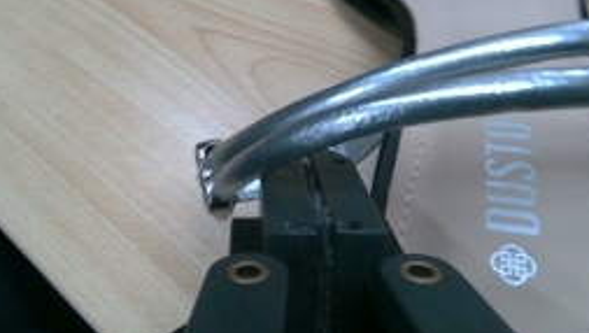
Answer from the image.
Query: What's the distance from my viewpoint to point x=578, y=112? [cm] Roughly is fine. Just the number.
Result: 14
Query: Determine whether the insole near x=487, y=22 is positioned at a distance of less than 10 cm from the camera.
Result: No
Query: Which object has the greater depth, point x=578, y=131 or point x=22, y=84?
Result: point x=22, y=84
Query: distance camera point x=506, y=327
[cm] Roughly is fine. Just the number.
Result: 6
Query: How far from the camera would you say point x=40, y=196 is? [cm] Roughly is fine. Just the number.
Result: 17
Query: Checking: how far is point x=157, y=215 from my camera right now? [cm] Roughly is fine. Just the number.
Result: 16
